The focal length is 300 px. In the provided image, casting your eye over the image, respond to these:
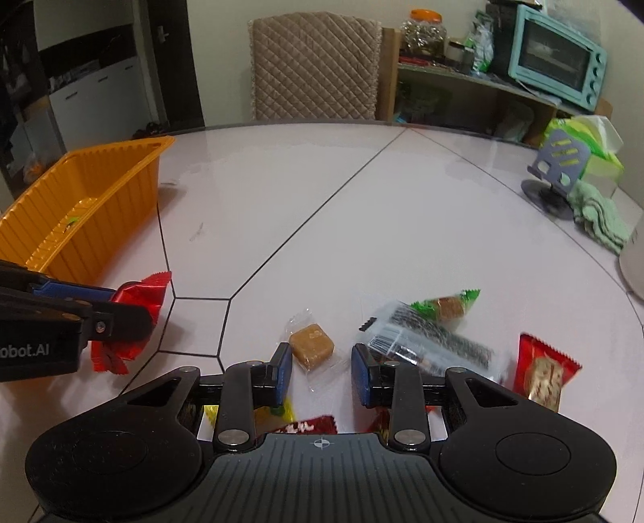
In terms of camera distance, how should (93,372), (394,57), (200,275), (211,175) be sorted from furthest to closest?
(394,57) > (211,175) > (200,275) > (93,372)

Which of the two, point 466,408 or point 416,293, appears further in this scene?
point 416,293

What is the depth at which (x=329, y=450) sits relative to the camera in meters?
0.05

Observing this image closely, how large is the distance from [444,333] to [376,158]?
0.840 feet

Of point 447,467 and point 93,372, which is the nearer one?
point 447,467

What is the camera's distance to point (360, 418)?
0.15 metres

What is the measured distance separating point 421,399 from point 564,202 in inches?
15.86

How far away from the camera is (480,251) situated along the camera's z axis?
0.782 ft

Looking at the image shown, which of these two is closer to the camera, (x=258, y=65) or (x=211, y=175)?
(x=211, y=175)

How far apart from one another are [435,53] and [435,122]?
34.1 centimetres

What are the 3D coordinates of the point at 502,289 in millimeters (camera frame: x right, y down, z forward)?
(144, 9, 210)

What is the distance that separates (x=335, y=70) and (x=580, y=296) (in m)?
0.95

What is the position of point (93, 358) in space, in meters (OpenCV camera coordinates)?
(-0.127, 0.045, 0.127)

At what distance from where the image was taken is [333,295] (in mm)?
208

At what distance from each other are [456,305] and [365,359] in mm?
89

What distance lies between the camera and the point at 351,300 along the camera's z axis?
0.20m

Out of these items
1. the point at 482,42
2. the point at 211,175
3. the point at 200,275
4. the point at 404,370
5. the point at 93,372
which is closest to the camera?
the point at 404,370

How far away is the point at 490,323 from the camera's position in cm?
19.0

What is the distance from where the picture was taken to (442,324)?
6.70 inches

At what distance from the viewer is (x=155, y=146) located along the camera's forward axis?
0.825 ft

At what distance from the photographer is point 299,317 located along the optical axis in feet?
0.65

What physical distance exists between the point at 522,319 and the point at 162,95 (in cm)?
334.4

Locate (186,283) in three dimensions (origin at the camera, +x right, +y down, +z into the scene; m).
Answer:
(-0.104, 0.004, 0.216)
